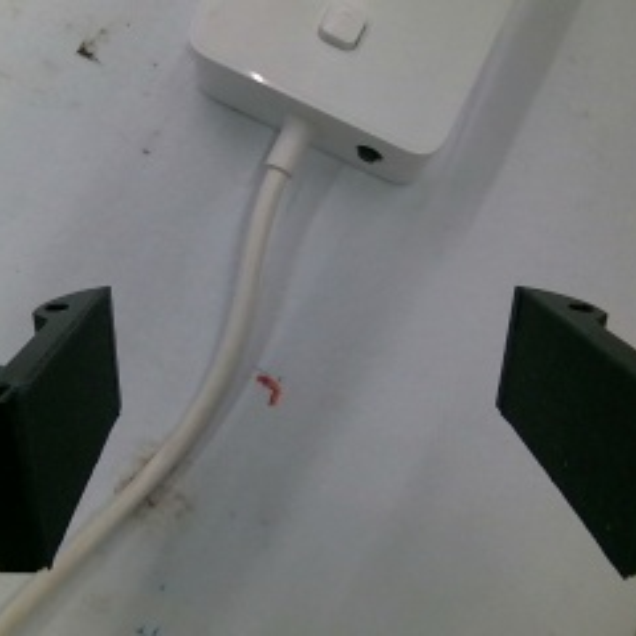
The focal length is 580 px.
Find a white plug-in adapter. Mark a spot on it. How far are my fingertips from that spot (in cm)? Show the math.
Where the fingertips would meet: at (308, 356), depth ≈ 11.4 cm
White plug-in adapter: at (359, 64), depth ≈ 17.3 cm
Forward = object depth - fingertip depth = 17.3 - 11.4 = 5.9 cm
Right of the fingertips ≈ 2.0 cm
Down from the fingertips ≈ -8.4 cm
Distance = √(forward² + right² + down²) = √(5.9² + 2.0² + (-8.4)²) = 10.5 cm
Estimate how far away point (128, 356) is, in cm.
19.9
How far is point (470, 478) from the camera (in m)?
0.194
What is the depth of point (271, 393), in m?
0.197
